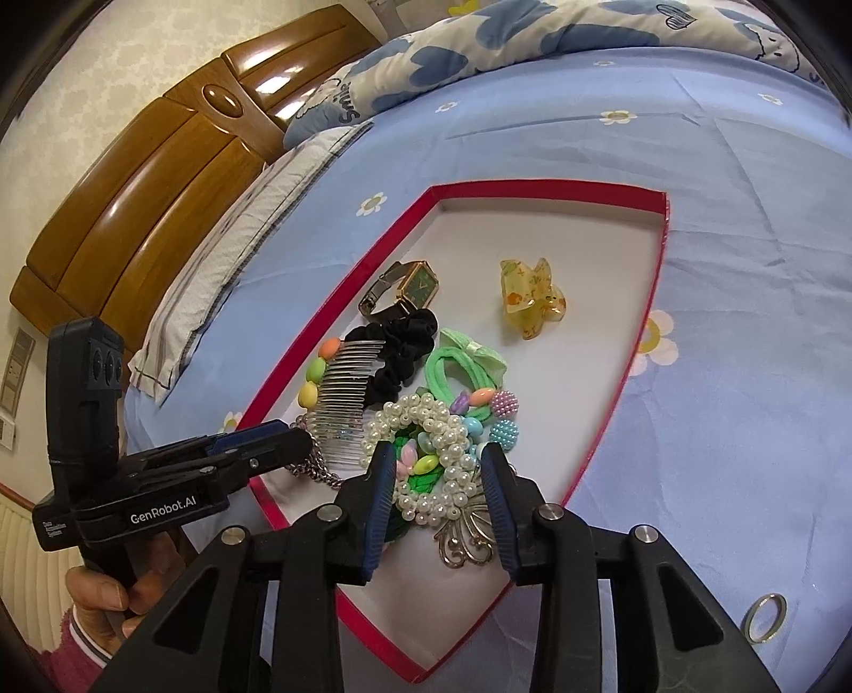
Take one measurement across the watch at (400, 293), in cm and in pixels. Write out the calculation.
Real size: about 5.6 cm
Opposite edges: (371, 320), (429, 267)
Size in pixels = sqrt((429 - 371)^2 + (320 - 267)^2) = 79 px
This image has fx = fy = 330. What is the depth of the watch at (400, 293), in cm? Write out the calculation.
Depth = focal length * real size / size in pixels = 330 * 5.6 / 79 = 23.4 cm
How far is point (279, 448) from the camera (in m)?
0.158
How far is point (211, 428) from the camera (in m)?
0.284
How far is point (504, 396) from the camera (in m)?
0.147
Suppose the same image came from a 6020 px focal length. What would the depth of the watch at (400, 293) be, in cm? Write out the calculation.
Depth = focal length * real size / size in pixels = 6020 * 5.6 / 79 = 426.7 cm
